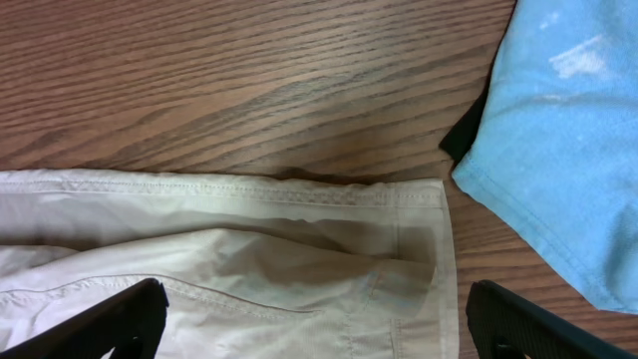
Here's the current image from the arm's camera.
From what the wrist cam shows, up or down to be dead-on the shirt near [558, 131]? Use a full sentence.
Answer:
To point straight at the shirt near [558, 131], the robot's hand shifts in its camera picture up.
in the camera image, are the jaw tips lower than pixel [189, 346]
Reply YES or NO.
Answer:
NO.
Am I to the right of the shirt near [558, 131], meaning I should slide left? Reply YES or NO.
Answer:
NO
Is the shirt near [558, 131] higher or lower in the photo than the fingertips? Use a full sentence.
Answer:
In the photo, the shirt near [558, 131] appears higher than the fingertips.
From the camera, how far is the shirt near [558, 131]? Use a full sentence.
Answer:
The estimated depth of the shirt near [558, 131] from the camera is 16.8 cm.
